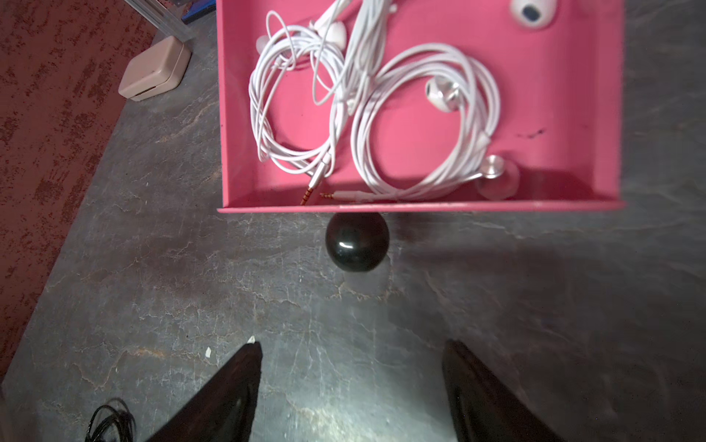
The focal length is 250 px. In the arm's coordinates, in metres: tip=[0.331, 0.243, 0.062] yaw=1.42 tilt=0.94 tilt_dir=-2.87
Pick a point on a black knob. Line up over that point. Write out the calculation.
Black knob: at (356, 232)
Spot straight below the gripper: (394, 345)
Offset right in the image ≈ 0.004 m
Offset up in the image ≈ 0.046 m
Image right, in the arm's axes = (cos(yaw), sin(yaw)) = (cos(1.42), sin(1.42)) = (0.150, 0.989)
Image up, in the arm's axes = (-sin(yaw), cos(yaw)) = (-0.989, 0.150)
Move = offset right * image right + offset up * image up = 0.004 * (0.150, 0.989) + 0.046 * (-0.989, 0.150) = (-0.045, 0.011) m
Goal = tip + move = (0.331, 0.243) + (-0.045, 0.011) = (0.286, 0.254) m
Distance to move = sqrt((-0.045)^2 + 0.011^2) = 0.046 m
Lined up before moving (within 0.02 m)? 0.046 >= 0.02, so no
